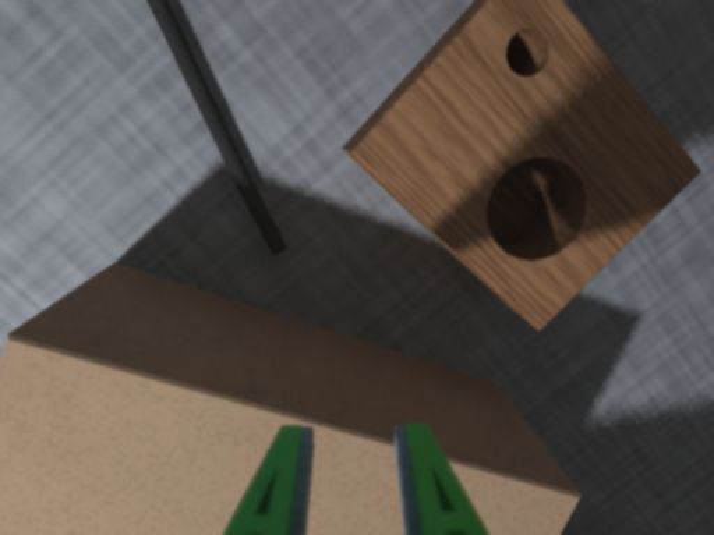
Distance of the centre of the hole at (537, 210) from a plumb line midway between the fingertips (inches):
3
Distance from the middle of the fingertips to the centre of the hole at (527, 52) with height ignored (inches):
4
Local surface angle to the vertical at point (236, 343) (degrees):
0
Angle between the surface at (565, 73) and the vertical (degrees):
90
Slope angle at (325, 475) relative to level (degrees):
0
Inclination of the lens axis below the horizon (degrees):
74
